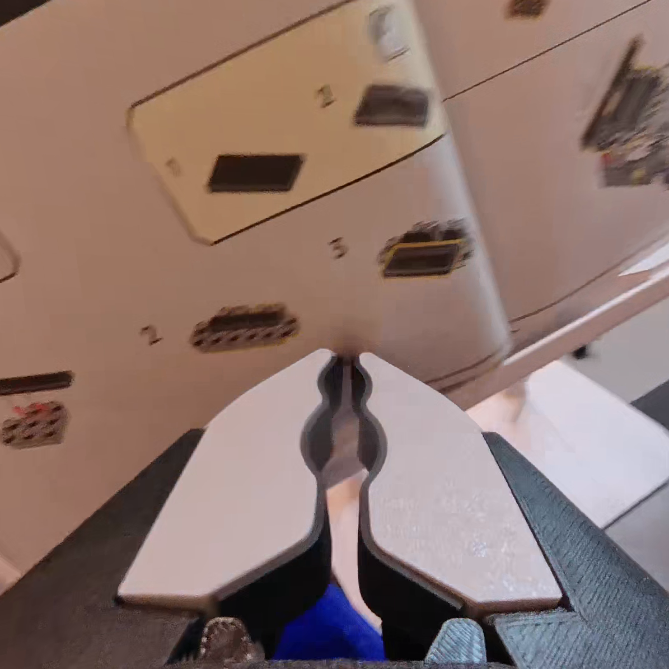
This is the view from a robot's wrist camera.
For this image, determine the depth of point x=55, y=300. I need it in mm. 116 mm
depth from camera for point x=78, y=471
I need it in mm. 134 mm
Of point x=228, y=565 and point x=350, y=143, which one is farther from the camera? point x=350, y=143
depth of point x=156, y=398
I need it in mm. 129 mm
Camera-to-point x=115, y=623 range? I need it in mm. 56 mm
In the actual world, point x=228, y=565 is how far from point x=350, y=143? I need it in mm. 99 mm
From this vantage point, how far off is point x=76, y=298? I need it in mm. 117 mm
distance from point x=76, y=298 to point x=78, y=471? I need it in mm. 54 mm
